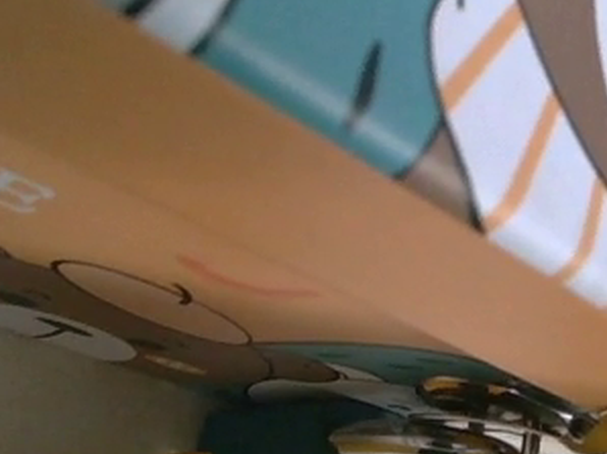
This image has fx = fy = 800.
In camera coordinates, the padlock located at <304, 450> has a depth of 9.6 cm.
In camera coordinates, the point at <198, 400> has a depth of 11.0 cm.
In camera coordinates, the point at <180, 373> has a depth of 9.8 cm.
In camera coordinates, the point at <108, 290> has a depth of 7.0 cm.
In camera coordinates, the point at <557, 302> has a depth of 4.9 cm.
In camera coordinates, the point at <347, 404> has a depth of 9.6 cm.
